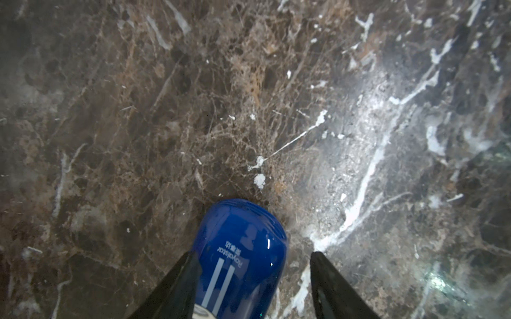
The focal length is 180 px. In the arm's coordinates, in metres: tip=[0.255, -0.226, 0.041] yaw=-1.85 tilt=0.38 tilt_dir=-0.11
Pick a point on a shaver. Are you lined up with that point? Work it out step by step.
Shaver: at (238, 231)
Where the gripper would land: (253, 258)
Offset right in the picture ≈ -0.009 m
Offset up in the picture ≈ 0.012 m
Picture right, in the arm's axes = (cos(yaw), sin(yaw)) = (cos(-1.85), sin(-1.85)) = (-0.276, -0.961)
Picture up, in the arm's axes = (-sin(yaw), cos(yaw)) = (0.961, -0.276)
Move = offset right × picture right + offset up × picture up = -0.009 × (-0.276, -0.961) + 0.012 × (0.961, -0.276) = (0.014, 0.005) m
Target = tip + move = (0.255, -0.226) + (0.014, 0.005) = (0.269, -0.221) m
Length of the move = √(0.014² + 0.005²) = 0.015 m
Lined up (within 0.02 m)? 0.015 < 0.02, so yes
